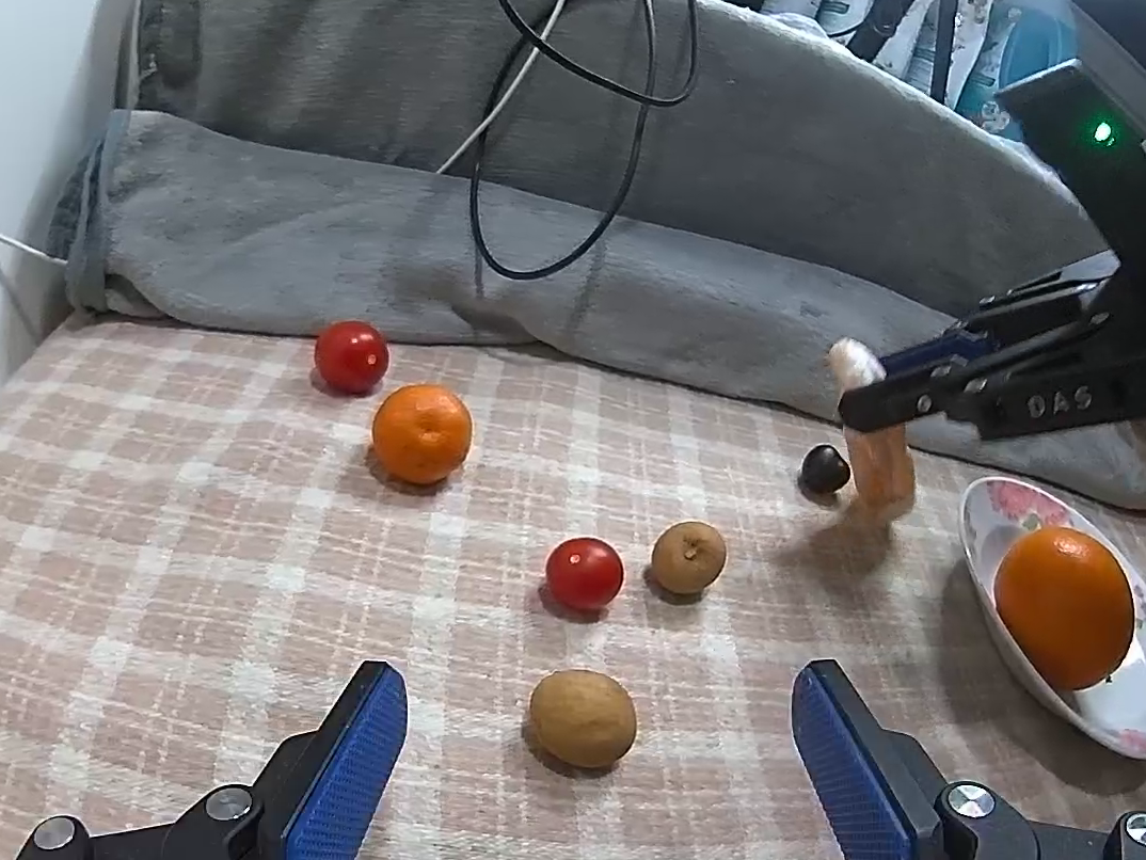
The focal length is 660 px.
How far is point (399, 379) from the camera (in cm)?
28.0
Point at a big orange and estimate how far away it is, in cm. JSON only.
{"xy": [1060, 590], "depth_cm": 21.8}
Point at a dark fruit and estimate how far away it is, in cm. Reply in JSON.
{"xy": [823, 475], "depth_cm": 30.2}
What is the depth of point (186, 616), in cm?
16.5
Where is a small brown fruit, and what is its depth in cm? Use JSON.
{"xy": [579, 711], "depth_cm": 16.4}
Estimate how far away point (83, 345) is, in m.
0.233
